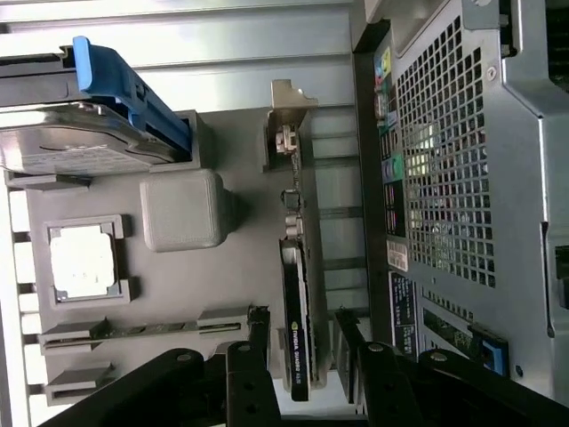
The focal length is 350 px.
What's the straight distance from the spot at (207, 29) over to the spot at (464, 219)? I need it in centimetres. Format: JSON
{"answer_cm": 22.9}
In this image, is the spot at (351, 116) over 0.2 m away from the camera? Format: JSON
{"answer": true}
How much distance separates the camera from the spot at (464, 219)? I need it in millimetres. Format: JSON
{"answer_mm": 154}
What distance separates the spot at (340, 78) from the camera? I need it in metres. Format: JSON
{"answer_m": 0.266}
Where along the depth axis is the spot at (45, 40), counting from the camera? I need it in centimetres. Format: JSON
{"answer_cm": 26.5}
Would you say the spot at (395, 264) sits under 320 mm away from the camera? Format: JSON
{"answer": true}
